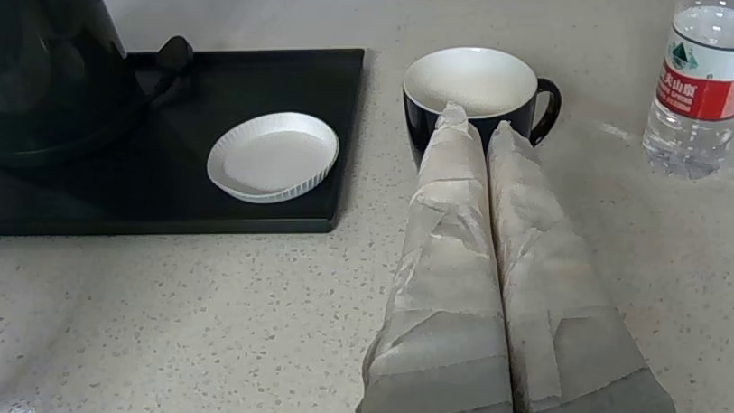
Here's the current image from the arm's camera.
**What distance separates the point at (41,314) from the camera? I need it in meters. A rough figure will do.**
I'd estimate 0.40m.

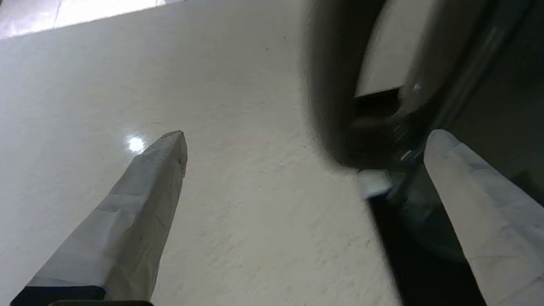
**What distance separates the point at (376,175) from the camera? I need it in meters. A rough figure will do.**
I'd estimate 0.24m.

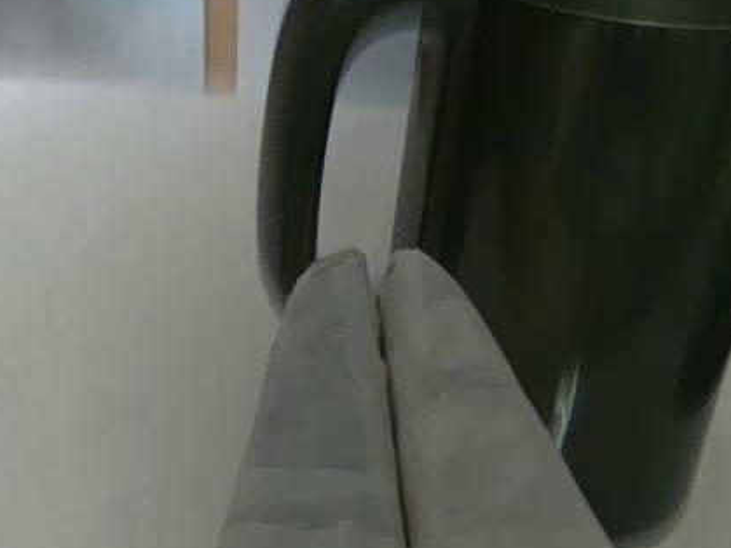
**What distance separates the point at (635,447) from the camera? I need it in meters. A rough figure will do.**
I'd estimate 0.42m.

